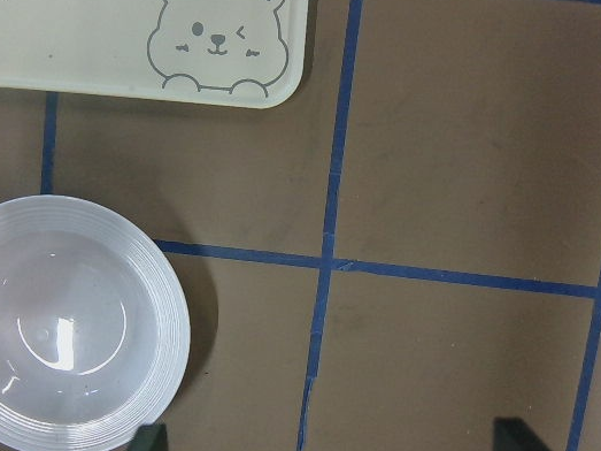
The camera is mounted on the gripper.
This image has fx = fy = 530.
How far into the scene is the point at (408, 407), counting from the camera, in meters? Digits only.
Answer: 0.474
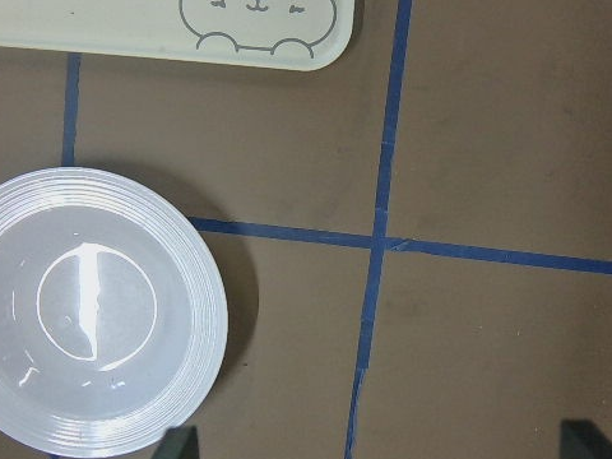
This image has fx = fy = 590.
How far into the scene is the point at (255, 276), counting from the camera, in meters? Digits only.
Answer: 0.471
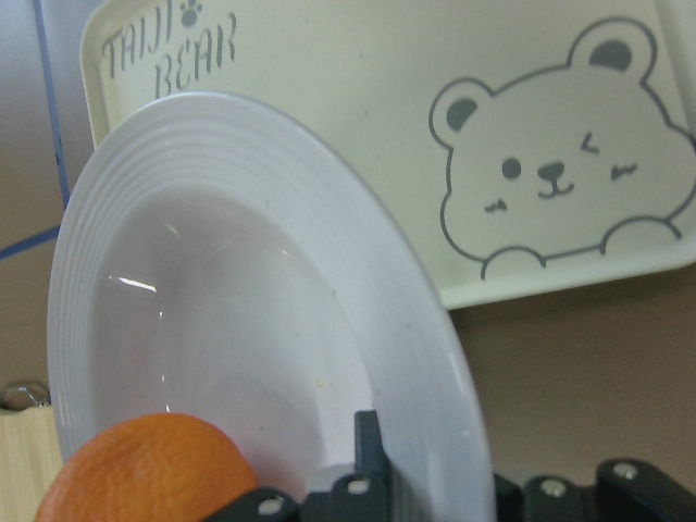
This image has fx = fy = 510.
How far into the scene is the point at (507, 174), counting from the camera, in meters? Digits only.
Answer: 0.247
